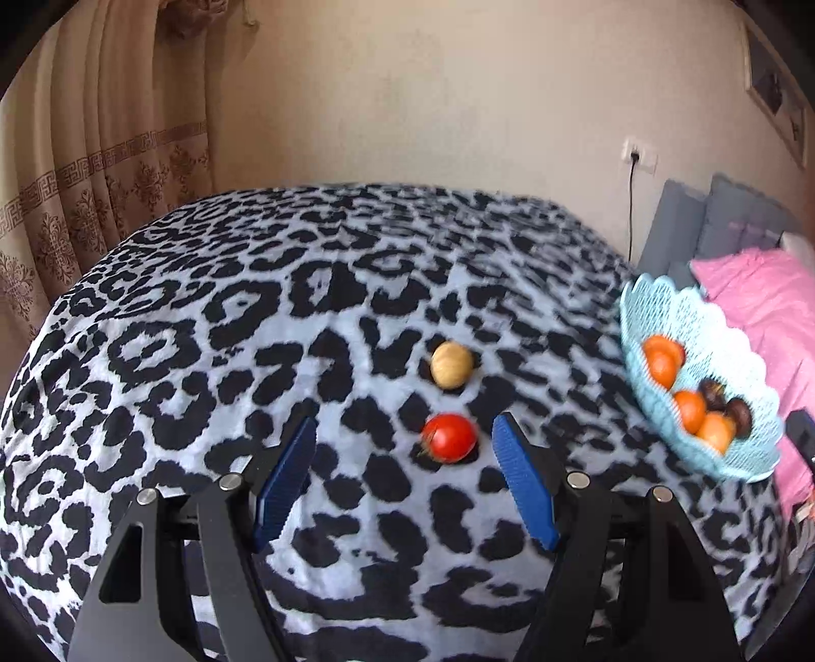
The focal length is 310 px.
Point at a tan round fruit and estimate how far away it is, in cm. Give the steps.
Position in the image: (451, 364)
Opposite edges: (435, 381), (467, 349)
Apparent size = sqrt((467 - 435)**2 + (381 - 349)**2) = 45 px
Physical size ~ 2.8 cm
Distance = focal length * physical size / apparent size = 310 * 2.8 / 45 = 19.3 cm
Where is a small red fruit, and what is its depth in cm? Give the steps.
Position in the image: (448, 435)
Opposite edges: (430, 455), (466, 418)
Apparent size = sqrt((466 - 430)**2 + (455 - 418)**2) = 52 px
Physical size ~ 2.6 cm
Distance = focal length * physical size / apparent size = 310 * 2.6 / 52 = 15.5 cm
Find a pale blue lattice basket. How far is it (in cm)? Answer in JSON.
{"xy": [652, 306], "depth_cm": 23.4}
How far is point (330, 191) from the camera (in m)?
0.425
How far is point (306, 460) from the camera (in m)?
0.096
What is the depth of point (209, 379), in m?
0.179
